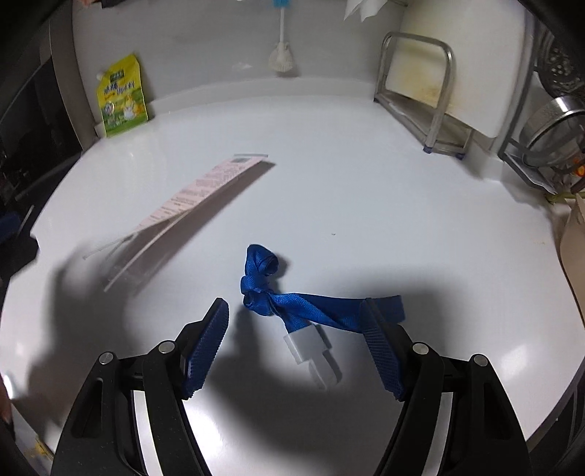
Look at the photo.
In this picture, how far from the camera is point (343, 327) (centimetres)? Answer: 12.3 centimetres.
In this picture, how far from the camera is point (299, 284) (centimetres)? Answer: 14.3 centimetres.
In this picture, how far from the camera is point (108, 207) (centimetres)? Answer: 19.1 centimetres.
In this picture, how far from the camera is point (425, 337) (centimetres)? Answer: 11.9 centimetres.
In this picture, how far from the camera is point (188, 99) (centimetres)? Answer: 35.0 centimetres.
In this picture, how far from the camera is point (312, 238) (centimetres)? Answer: 16.4 centimetres.
